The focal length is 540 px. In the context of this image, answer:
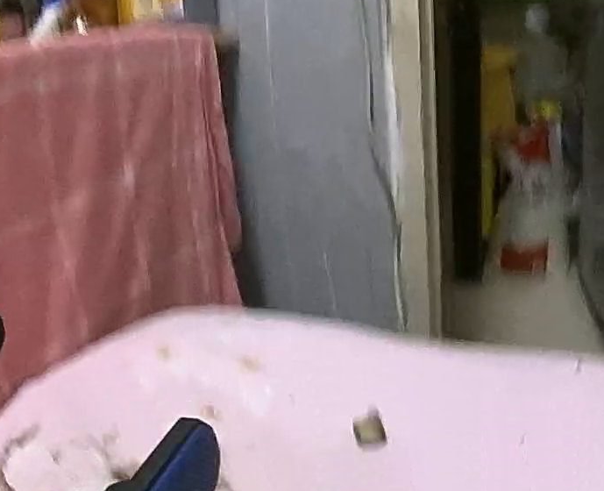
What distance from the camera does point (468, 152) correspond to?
143.1 centimetres

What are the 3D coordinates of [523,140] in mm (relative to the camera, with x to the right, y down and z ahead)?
(628, -311, 1443)

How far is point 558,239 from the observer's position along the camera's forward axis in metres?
1.48

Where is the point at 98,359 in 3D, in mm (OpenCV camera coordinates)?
(-156, 81, 377)

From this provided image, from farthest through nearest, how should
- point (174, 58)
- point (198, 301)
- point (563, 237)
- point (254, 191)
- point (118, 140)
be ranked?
point (563, 237) > point (254, 191) > point (198, 301) > point (174, 58) > point (118, 140)

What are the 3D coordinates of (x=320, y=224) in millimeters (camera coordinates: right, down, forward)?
(25, -30, 749)

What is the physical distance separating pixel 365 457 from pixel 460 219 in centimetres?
131.3

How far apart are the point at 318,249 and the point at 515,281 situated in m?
0.96

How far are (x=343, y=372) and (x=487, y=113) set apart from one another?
52.90 inches

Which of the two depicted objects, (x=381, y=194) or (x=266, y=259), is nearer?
(x=381, y=194)

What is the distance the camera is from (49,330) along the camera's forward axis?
428 millimetres

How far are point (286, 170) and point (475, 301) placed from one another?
0.89 metres

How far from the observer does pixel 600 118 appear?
1.08m

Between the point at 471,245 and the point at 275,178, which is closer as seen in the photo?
the point at 275,178

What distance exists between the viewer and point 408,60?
2.097 feet

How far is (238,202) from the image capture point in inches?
30.78

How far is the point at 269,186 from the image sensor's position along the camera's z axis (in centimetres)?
75.5

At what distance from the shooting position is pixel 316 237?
2.485 feet

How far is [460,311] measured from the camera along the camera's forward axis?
4.575ft

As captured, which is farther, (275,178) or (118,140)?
(275,178)

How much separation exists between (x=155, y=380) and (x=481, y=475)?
0.21 meters

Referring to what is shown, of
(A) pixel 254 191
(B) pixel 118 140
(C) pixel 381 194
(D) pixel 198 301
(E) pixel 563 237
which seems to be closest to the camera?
(B) pixel 118 140

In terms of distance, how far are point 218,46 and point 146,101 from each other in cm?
18.0
